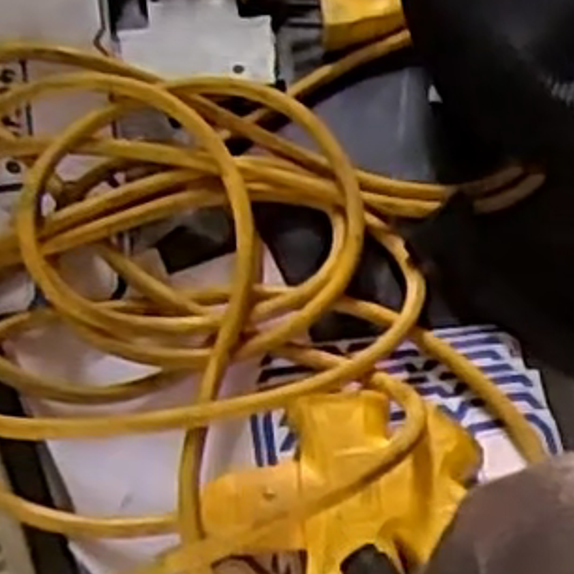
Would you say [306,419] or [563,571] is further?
[306,419]

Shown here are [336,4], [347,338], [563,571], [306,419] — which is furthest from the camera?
[336,4]

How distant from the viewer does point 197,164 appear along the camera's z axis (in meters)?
0.56

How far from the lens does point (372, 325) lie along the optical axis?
547mm

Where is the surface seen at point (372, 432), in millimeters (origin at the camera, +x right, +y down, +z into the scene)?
(34, 57, 493)

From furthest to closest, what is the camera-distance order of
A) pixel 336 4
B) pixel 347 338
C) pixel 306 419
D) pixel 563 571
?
pixel 336 4 > pixel 347 338 > pixel 306 419 > pixel 563 571

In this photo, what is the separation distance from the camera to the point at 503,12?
530 mm

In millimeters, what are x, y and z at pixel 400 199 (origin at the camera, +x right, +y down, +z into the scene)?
(53, -41, 570)

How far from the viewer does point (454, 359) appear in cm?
53.5

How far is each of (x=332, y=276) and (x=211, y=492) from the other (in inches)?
4.34

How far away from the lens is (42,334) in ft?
1.80

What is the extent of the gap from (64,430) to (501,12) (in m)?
0.26

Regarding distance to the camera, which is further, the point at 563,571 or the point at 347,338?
the point at 347,338

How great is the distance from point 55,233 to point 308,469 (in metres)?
0.16

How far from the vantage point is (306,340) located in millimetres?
543

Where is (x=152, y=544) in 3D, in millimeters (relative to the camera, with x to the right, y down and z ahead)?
(-52, 101, 501)

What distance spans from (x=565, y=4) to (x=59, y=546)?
31.2 centimetres

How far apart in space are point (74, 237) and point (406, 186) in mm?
153

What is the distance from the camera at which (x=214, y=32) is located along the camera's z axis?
62.0 cm

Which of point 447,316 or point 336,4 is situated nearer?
point 447,316

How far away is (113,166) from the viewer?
1.903 ft

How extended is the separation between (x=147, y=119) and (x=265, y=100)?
57 millimetres

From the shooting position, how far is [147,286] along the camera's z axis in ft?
1.81
